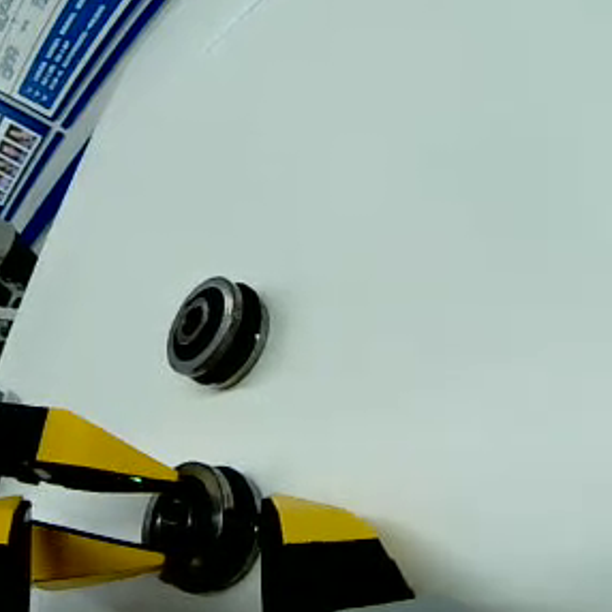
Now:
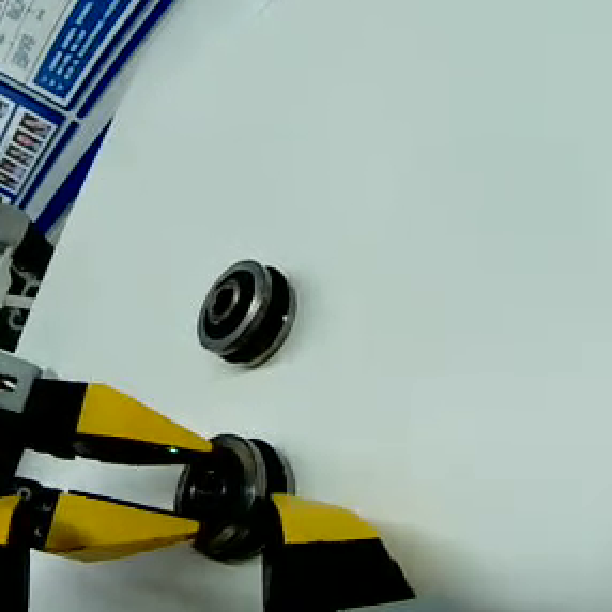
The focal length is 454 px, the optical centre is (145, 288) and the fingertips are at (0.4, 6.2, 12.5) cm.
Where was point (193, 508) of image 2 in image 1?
[160, 538]
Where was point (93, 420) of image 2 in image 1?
[53, 447]
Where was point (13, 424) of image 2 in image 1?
out of view
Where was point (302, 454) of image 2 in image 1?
[273, 480]
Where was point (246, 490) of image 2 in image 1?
[213, 518]
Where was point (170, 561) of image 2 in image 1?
[137, 591]
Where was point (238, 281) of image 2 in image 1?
[207, 299]
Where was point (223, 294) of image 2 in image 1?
[192, 313]
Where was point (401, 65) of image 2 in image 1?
[381, 70]
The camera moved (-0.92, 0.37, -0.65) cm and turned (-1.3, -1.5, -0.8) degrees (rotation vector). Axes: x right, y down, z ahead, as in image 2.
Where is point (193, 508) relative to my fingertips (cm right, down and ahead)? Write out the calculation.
Same point in image 1: (160, 538)
Lens distortion: too large to triangulate
Depth by eye ≈ 13.8 cm
Right of the camera ≈ 1.6 cm
Down from the camera ≈ 7.3 cm
Offset = (right, down, depth) - fingertips = (1.6, 7.3, 13.8) - (0.4, 6.2, 12.5) = (1.2, 1.1, 1.3) cm
Between the fingers? maybe
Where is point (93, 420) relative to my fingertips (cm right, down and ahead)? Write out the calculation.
Same point in image 1: (53, 447)
Lens distortion: too large to triangulate
Depth by eye ≈ 14.8 cm
Right of the camera = (x - centre x) * depth / focal length = (93 - 145) * 14.8 / 454 = -1.7 cm
Down from the camera = (y - centre y) * depth / focal length = (420 - 288) * 14.8 / 454 = 4.3 cm
Offset = (right, down, depth) - fingertips = (-1.7, 4.3, 14.8) - (0.4, 6.2, 12.5) = (-2.1, -1.9, 2.3) cm
Between the fingers? no
